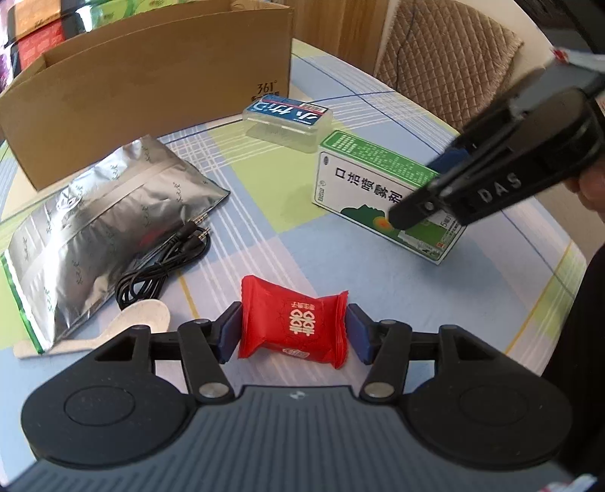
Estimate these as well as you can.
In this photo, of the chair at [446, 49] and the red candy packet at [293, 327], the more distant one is the chair.
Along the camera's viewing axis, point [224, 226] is 21.1 cm out.
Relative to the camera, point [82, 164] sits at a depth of 23.5 cm.
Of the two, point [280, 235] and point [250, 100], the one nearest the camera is point [280, 235].
